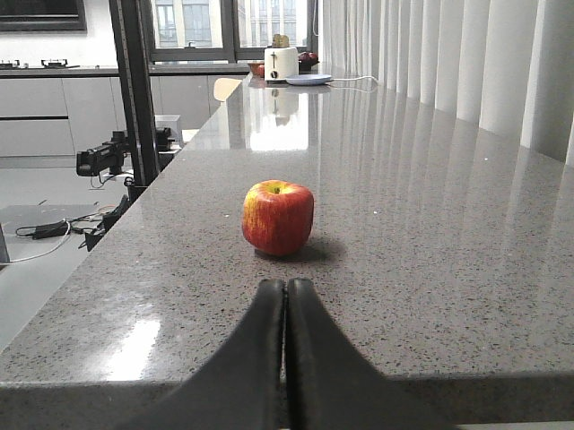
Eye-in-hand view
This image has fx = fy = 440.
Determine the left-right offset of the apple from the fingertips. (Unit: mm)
5mm left

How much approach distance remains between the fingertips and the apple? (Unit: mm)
272mm

